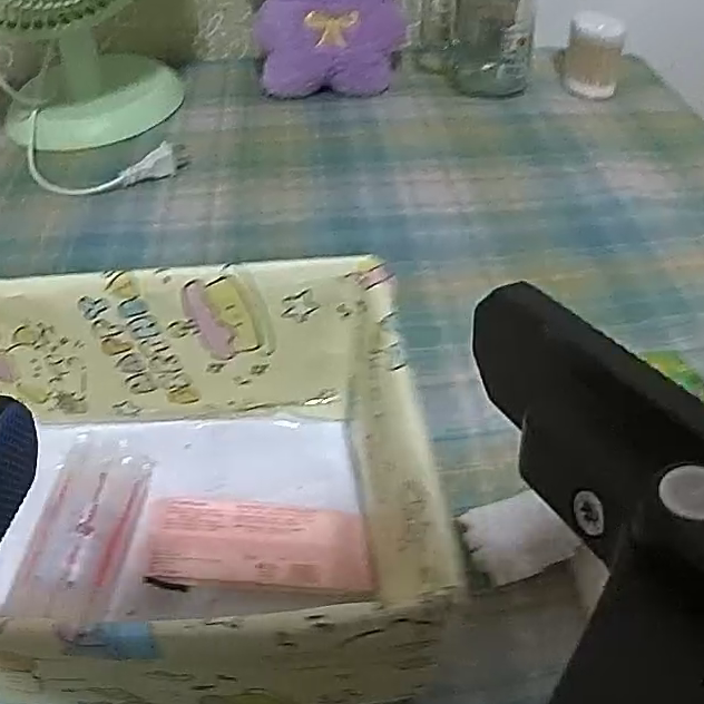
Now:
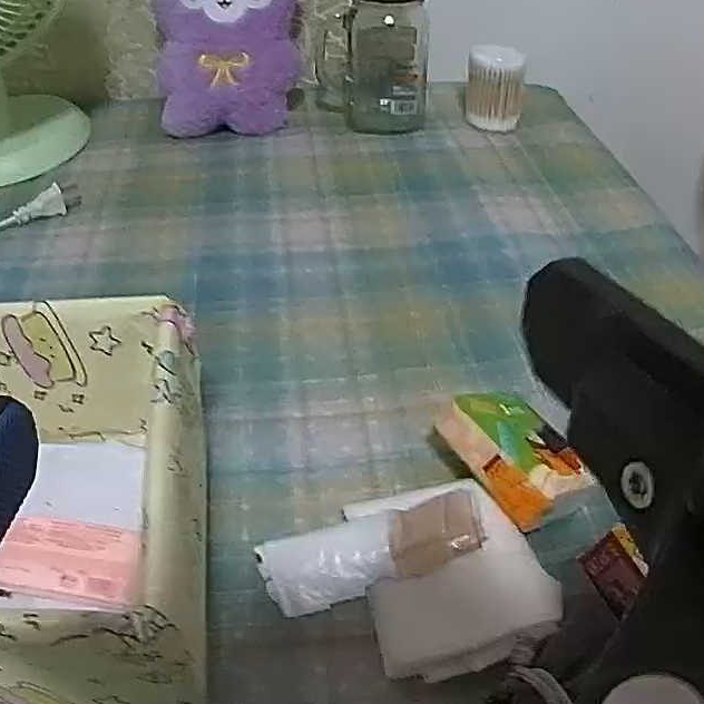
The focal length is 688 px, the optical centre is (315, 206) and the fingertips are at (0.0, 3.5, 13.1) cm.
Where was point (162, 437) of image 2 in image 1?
[407, 406]
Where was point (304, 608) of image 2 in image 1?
[514, 575]
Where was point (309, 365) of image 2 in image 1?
[464, 328]
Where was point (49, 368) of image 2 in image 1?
[232, 337]
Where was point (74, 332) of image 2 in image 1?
[268, 297]
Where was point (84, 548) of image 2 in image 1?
[277, 532]
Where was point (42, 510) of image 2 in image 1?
[213, 493]
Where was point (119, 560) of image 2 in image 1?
[320, 543]
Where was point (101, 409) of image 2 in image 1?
[281, 380]
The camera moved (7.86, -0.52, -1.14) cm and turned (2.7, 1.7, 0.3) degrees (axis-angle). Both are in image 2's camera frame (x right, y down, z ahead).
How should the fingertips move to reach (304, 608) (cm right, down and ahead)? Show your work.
Same point in image 1: (514, 575)
Lens distortion: too large to triangulate
Depth by eye ~ 24.9 cm
Right of the camera ~ -0.4 cm
Down from the camera ~ 16.6 cm
From the fingertips = (right, down, depth) - fingertips = (-0.4, 16.6, 24.9) - (0.0, 3.5, 13.1) = (-0.4, 13.1, 11.8) cm
Between the fingers? no
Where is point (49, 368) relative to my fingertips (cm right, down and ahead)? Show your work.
Same point in image 1: (232, 337)
Lens distortion: too large to triangulate
Depth by eye ~ 29.5 cm
Right of the camera ~ -12.3 cm
Down from the camera ~ 7.5 cm
From the fingertips = (right, down, depth) - fingertips = (-12.3, 7.5, 29.5) - (0.0, 3.5, 13.1) = (-12.3, 4.0, 16.4) cm
Between the fingers? no
